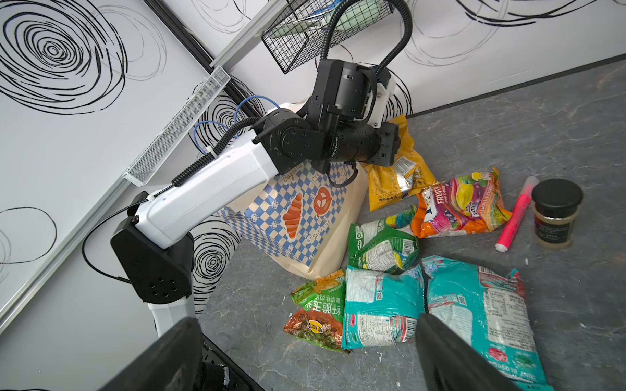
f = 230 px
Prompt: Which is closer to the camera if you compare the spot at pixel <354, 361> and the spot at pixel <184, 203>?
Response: spot at pixel <184, 203>

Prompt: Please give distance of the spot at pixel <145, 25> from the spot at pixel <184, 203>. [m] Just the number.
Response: 0.765

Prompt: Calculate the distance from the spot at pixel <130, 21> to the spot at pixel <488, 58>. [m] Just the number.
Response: 0.982

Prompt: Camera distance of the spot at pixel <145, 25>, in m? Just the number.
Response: 0.707

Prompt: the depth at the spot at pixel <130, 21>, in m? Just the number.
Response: 0.679

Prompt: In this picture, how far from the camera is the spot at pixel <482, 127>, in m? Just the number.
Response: 0.510

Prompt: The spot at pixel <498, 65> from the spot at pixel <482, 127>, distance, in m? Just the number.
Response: 0.148

